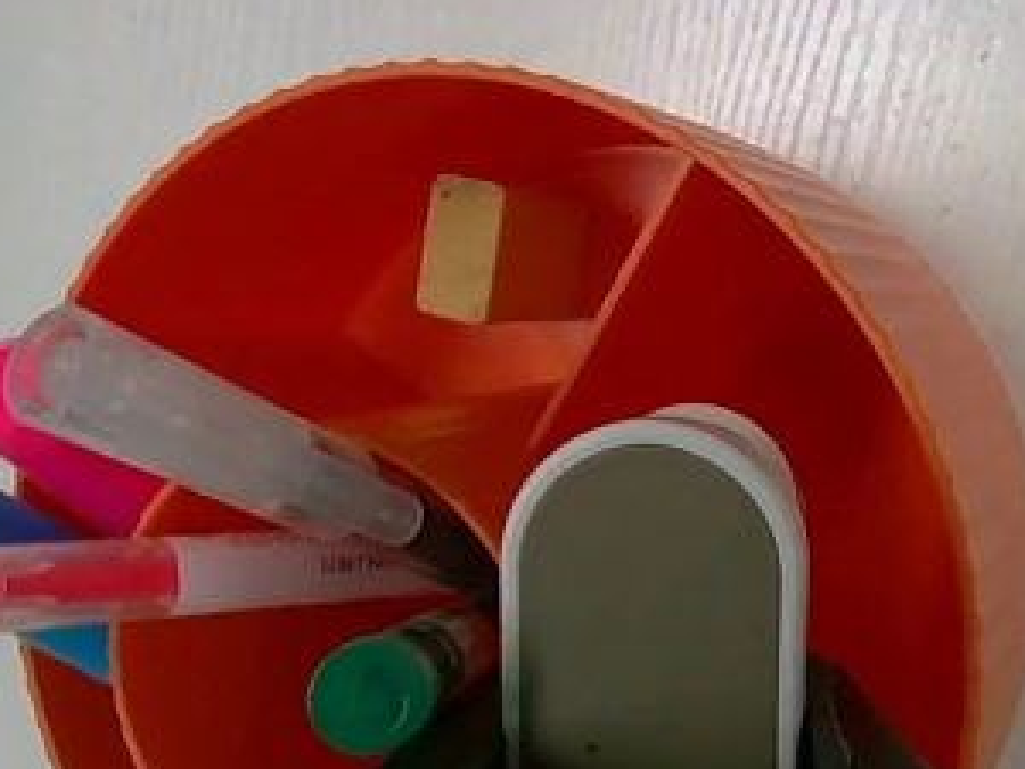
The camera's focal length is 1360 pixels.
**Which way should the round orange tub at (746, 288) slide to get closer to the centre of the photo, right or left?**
Left.

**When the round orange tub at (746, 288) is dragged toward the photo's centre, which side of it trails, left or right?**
Right.

